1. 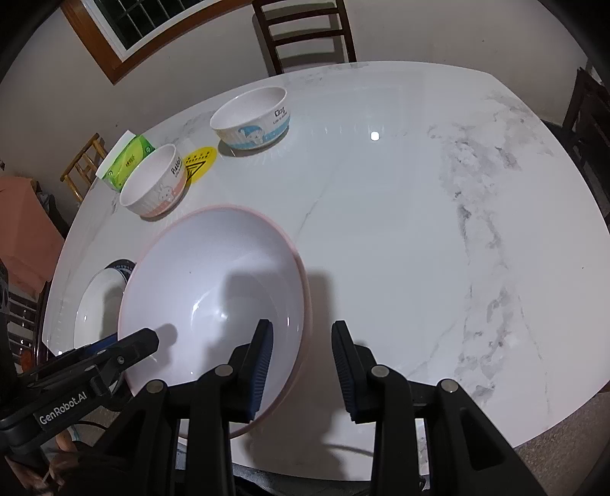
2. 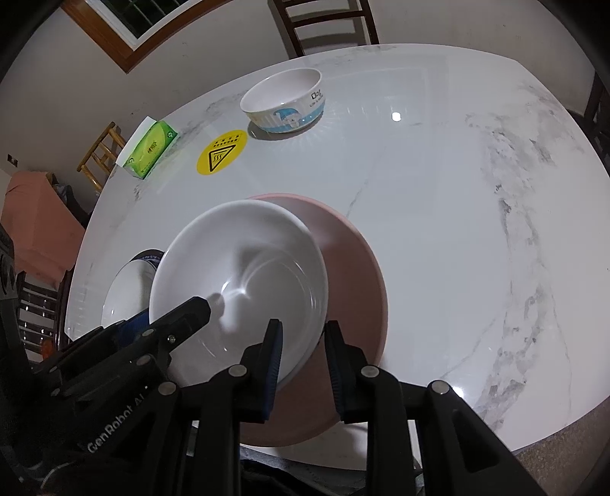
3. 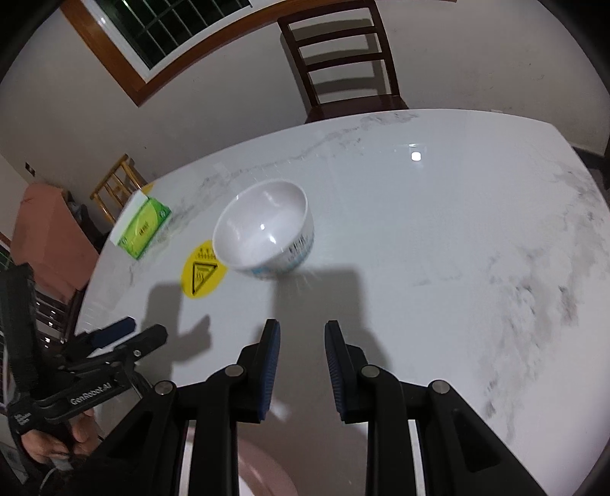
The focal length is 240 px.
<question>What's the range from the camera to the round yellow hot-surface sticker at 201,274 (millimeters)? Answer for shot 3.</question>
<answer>313mm</answer>
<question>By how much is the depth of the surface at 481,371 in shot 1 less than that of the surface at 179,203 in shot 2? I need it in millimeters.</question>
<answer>188mm</answer>
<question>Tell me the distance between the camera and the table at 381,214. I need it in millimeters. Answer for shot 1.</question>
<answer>212mm</answer>
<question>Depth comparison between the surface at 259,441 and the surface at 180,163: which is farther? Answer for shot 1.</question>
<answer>The surface at 180,163</answer>
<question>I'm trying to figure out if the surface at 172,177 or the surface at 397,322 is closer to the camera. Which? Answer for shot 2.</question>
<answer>The surface at 397,322</answer>
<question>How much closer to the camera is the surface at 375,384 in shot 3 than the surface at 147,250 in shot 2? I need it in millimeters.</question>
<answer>193mm</answer>
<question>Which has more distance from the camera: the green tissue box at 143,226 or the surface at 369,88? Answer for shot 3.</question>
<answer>The surface at 369,88</answer>
